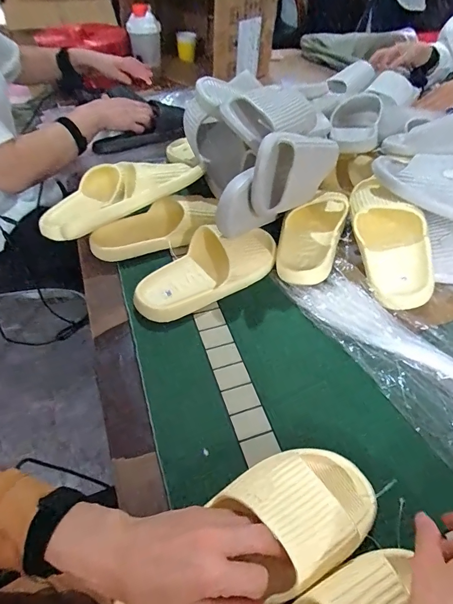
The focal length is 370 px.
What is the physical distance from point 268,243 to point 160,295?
0.189m

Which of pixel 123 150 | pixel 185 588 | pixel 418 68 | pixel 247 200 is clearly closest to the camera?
pixel 185 588

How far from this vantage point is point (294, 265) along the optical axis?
551 mm

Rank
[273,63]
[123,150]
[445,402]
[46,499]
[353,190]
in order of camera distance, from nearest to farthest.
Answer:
[46,499] → [445,402] → [353,190] → [123,150] → [273,63]

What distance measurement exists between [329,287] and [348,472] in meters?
0.251

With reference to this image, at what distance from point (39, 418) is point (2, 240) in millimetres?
580

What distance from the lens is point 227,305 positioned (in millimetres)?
520

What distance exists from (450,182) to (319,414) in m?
0.371

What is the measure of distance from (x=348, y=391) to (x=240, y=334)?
149 mm

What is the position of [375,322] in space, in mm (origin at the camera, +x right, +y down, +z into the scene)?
(193, 27, 474)

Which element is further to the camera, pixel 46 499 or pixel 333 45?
pixel 333 45

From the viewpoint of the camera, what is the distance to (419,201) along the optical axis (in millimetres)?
533

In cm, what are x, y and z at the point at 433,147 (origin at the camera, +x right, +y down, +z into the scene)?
(34.5, -25.8, 60.9)

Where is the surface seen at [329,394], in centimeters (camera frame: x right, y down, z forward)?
(12.1, 10.9, 42.9)

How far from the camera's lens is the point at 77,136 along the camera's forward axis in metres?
0.735

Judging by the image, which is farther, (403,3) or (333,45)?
(403,3)

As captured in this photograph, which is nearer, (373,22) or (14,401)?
(14,401)

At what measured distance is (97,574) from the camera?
27.1 cm

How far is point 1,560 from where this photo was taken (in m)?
0.282

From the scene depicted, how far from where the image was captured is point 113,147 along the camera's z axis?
0.759 meters

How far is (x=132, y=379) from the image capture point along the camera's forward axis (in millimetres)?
481

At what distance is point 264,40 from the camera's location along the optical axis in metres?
1.079

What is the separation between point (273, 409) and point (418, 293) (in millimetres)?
254
